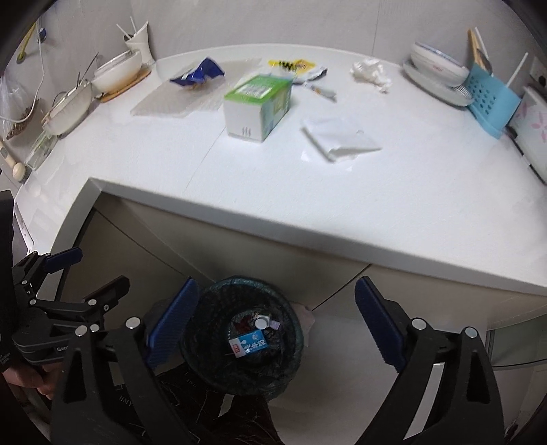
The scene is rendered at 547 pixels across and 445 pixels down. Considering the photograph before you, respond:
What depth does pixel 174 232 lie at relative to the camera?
1.200ft

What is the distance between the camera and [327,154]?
0.185 metres

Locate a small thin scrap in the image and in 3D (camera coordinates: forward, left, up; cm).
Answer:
[323, 90], at (25.4, -6.5, 19.1)

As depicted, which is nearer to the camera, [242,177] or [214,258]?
[242,177]

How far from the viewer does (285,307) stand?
1.437ft

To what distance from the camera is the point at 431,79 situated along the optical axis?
0.285 metres

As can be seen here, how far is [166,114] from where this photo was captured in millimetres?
267

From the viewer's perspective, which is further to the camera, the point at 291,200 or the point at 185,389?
the point at 185,389

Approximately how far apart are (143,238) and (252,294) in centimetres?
30.5

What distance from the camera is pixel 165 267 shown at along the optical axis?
0.511 meters

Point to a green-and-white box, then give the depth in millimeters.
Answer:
[257, 106], 174 millimeters

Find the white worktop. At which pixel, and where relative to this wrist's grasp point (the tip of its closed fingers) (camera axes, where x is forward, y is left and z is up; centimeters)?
[239,178], offset (6.2, 3.7, 7.9)

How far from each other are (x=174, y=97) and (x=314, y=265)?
1.213 ft

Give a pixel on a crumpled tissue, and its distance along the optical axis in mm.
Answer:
[371, 74], 275 mm

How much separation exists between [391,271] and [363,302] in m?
0.168

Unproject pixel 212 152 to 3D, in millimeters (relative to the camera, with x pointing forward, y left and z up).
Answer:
(211, 71, 76)

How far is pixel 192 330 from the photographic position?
436 millimetres

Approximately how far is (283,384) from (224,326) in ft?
0.996

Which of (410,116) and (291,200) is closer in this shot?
(291,200)

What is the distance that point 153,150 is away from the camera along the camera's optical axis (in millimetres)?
224

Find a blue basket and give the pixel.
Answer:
(492, 99)

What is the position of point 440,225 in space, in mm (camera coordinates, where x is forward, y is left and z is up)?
(159, -155, -2)
